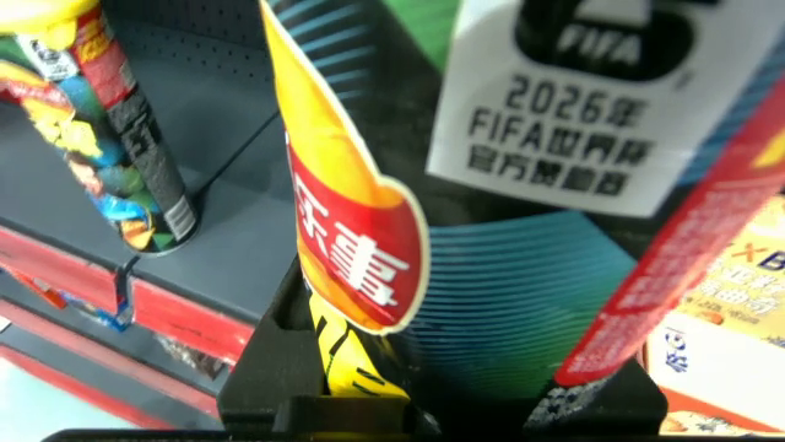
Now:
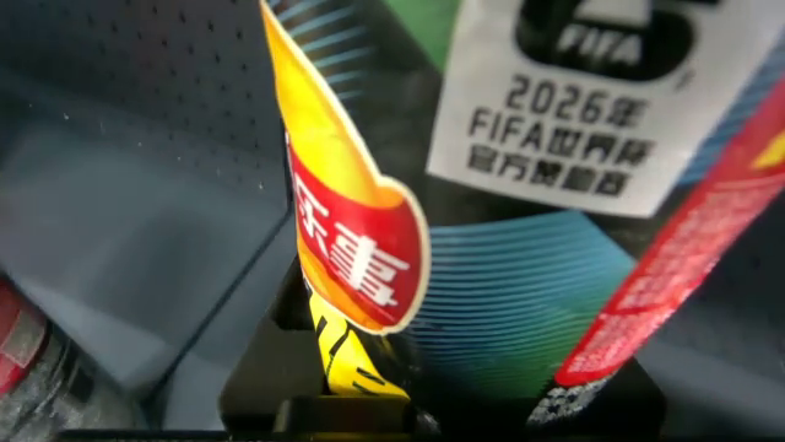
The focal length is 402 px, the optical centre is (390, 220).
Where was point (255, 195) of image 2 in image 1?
[265, 88]
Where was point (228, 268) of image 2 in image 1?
[246, 134]
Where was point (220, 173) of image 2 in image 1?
[238, 73]
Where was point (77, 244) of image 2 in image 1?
hidden
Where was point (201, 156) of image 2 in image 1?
[224, 60]
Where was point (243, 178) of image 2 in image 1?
[255, 74]
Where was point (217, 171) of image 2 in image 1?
[236, 71]
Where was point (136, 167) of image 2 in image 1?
[175, 75]
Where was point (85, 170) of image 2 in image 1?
[138, 78]
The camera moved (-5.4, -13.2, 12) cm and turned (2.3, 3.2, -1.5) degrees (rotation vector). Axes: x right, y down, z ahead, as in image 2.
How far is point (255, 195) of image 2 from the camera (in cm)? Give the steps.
In image 1: (265, 88)
Lens distortion: small
With the camera's turn undone = (265, 88) rotated by (-2.3, -3.2, 1.5) degrees = (245, 100)
Shift in y = 100 - 195 = -95 px
Pixels from centre = 100 - 220 = -120 px
Depth = (focal length * move down - pixels from centre * move ahead) / shift = (402 * (-13.2) - (-120) * 12) / (-95) = (-5306.4 - (-1440)) / (-95) = -3866.4 / (-95) = 40.7 cm
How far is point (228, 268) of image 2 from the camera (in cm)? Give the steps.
In image 1: (246, 134)
Lens distortion: small
With the camera's turn undone = (246, 134) rotated by (-2.3, -3.2, 1.5) degrees = (224, 145)
Shift in y = 145 - 268 = -123 px
Pixels from centre = 145 - 220 = -75 px
Depth = (focal length * move down - pixels from centre * move ahead) / shift = (402 * (-13.2) - (-75) * 12) / (-123) = (-5306.4 - (-900)) / (-123) = -4406.4 / (-123) = 35.8 cm
